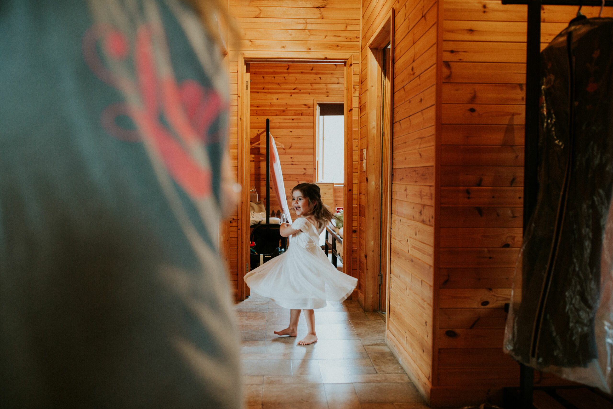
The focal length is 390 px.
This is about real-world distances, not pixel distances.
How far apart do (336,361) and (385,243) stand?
1.16 metres

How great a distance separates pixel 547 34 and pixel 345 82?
6.54ft

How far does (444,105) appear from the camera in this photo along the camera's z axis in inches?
69.5

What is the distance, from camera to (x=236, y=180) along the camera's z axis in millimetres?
3555

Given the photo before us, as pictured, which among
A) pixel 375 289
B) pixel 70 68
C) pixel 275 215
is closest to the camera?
pixel 70 68

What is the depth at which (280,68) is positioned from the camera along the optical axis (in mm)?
6578

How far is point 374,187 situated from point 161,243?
111 inches

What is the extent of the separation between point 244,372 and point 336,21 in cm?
300

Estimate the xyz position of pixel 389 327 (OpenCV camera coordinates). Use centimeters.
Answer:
(54, 80, 253)

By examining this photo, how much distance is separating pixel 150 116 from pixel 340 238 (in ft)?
12.9

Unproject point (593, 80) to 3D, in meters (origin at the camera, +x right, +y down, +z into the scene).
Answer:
(0.89, -0.39, 1.21)

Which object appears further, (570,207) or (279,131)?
(279,131)

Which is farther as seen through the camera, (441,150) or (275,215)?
(275,215)

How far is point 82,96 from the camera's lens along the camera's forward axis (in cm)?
46

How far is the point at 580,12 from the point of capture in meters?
1.67

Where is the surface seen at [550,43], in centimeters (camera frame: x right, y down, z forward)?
(84, -56, 134)

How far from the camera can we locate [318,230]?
286cm

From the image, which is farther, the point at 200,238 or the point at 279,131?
the point at 279,131

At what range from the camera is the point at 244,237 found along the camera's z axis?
3559mm

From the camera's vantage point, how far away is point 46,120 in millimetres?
462

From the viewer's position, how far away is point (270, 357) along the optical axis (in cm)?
240

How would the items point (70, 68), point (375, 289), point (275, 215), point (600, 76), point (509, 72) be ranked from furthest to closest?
1. point (275, 215)
2. point (375, 289)
3. point (509, 72)
4. point (600, 76)
5. point (70, 68)

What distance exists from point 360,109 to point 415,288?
1.98 metres
